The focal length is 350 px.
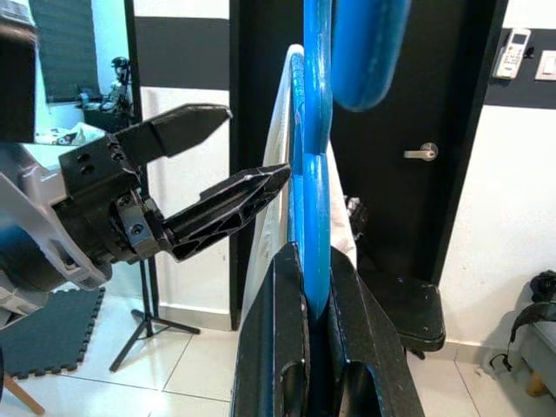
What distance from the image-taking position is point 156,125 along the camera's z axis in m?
0.20

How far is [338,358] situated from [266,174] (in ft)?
0.42

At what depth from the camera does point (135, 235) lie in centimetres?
15.8

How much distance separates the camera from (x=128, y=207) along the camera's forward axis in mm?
159

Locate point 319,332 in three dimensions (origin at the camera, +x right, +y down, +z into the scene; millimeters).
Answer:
(9, 27, 72)

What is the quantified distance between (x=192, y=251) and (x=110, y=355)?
1341 mm

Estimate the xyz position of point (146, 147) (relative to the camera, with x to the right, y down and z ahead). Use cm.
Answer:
(-7.3, -3.2, 19.7)

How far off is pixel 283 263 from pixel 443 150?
1065 millimetres

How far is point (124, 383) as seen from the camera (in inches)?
45.46

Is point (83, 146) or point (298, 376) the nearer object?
point (298, 376)

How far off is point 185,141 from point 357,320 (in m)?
0.16

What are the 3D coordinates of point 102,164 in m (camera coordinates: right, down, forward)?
(-0.082, -0.018, 0.164)

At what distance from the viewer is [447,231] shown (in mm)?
1021

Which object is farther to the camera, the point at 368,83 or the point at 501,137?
the point at 501,137

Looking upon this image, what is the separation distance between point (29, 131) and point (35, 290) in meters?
0.08

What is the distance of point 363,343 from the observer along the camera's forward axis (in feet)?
0.21

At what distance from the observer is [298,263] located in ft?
0.27

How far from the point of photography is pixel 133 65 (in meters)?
1.05

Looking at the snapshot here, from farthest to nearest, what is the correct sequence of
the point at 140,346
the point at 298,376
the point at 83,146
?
1. the point at 140,346
2. the point at 83,146
3. the point at 298,376

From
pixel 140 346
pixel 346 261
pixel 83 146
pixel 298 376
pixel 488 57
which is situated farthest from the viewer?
pixel 140 346

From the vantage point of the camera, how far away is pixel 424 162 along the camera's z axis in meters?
1.04

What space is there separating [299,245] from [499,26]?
1121 mm

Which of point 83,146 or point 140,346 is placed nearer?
point 83,146
